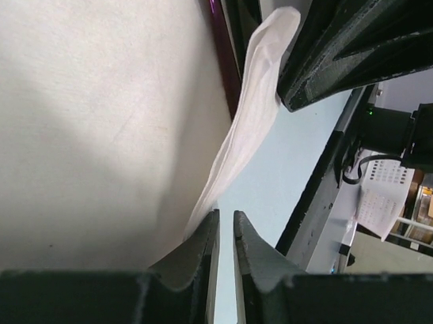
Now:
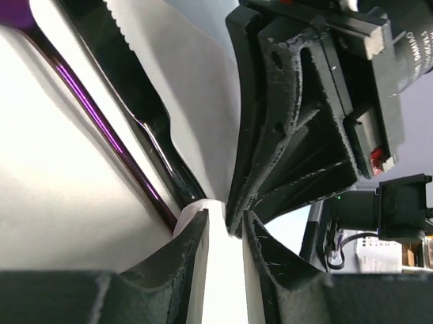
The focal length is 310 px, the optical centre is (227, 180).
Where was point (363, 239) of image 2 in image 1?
[372, 173]
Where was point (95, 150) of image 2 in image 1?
out of view
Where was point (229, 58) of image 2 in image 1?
out of view
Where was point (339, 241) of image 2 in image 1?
[359, 159]
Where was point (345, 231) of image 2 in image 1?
[366, 151]
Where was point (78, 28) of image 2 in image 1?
out of view
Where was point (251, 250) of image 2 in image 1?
on the gripper
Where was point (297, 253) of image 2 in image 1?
[318, 154]
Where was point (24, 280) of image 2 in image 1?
on the gripper
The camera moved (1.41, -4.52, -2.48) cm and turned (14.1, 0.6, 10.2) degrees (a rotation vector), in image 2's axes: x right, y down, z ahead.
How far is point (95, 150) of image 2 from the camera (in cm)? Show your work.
Match in image 1: out of view, so can't triangulate
Depth by eye ≈ 11.0 cm
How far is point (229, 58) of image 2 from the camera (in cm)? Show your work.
Match in image 1: out of view, so can't triangulate
Depth by eye ≈ 19.8 cm
